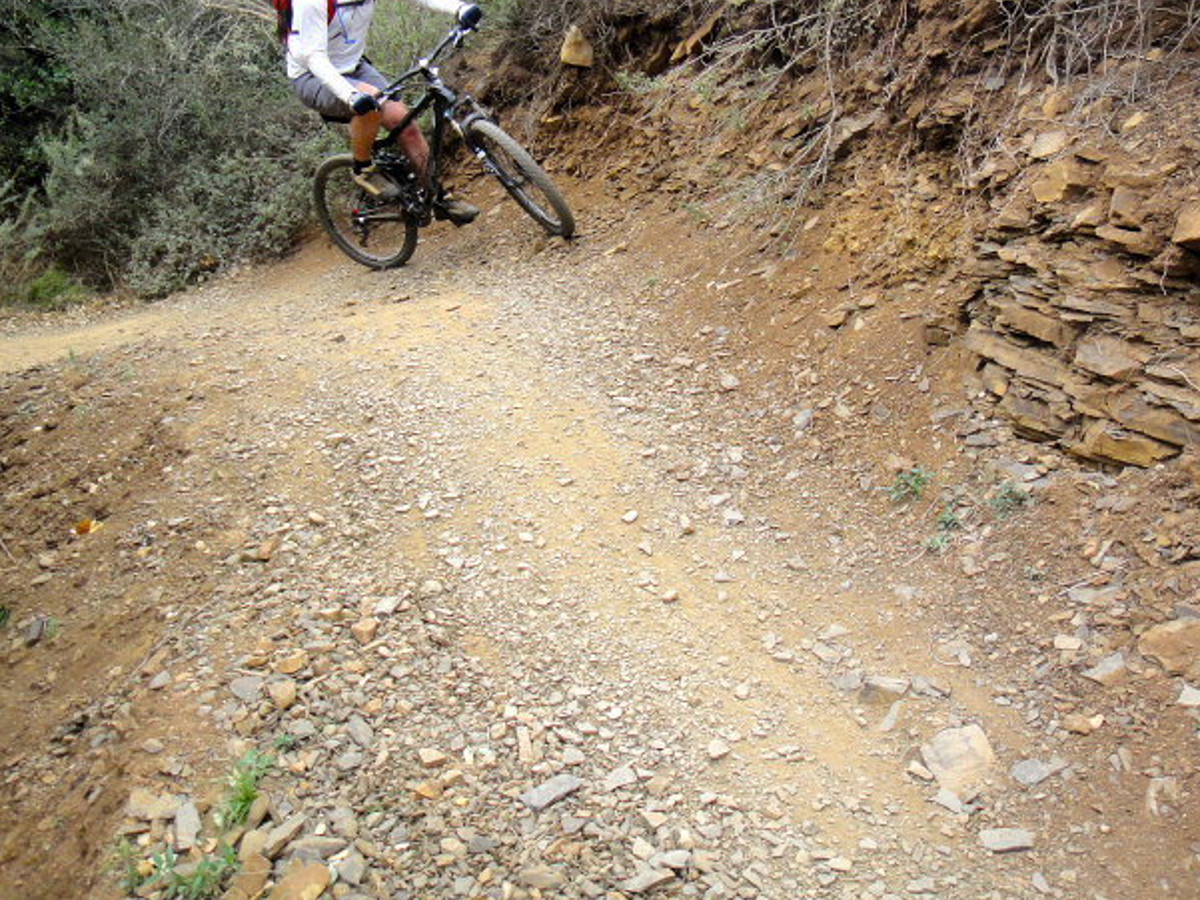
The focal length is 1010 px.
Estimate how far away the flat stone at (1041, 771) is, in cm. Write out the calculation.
Endpoints: (1014, 780), (1058, 759)
Real size ≈ 14.1 cm
Size in the image = √((1058 − 1014)² + (780 − 759)²) = 49 px
Depth = focal length × real size ÷ size in the image = 1010 × 14.1 ÷ 49 = 290.6 cm
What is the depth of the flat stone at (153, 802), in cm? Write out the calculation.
Endpoints: (127, 801), (177, 811)
Real size ≈ 15.5 cm
Size in the image = √((177 − 127)² + (811 − 801)²) = 51 px
Depth = focal length × real size ÷ size in the image = 1010 × 15.5 ÷ 51 = 307.0 cm
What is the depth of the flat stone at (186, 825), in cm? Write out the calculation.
Endpoints: (186, 798), (186, 851)
Real size ≈ 15.5 cm
Size in the image = 851 − 798 = 53 px
Depth = focal length × real size ÷ size in the image = 1010 × 15.5 ÷ 53 = 295.4 cm
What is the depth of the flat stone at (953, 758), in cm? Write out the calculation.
Endpoints: (939, 731), (980, 792)
Real size ≈ 22.1 cm
Size in the image = √((980 − 939)² + (792 − 731)²) = 73 px
Depth = focal length × real size ÷ size in the image = 1010 × 22.1 ÷ 73 = 305.8 cm
